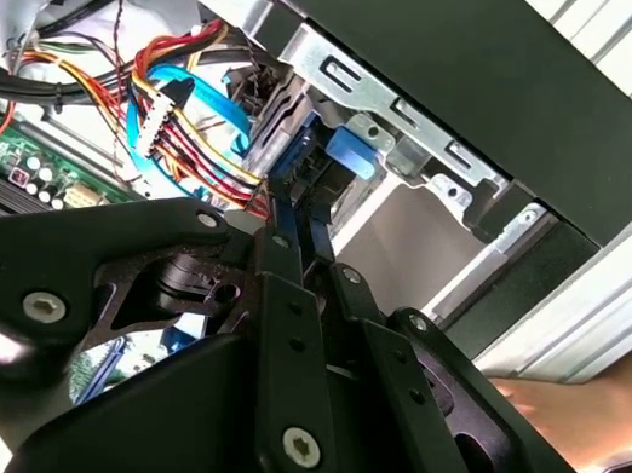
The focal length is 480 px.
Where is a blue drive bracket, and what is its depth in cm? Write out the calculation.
Location: (348, 148)
Endpoints: (332, 138), (374, 168)
Apparent size = √((374 - 332)² + (168 - 138)²) = 52 px
Actual size ≈ 1.7 cm
Depth = focal length × actual size / apparent size = 480 × 1.7 / 52 = 15.7 cm
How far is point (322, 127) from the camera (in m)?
0.16
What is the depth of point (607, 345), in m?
0.39
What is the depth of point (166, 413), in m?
0.07
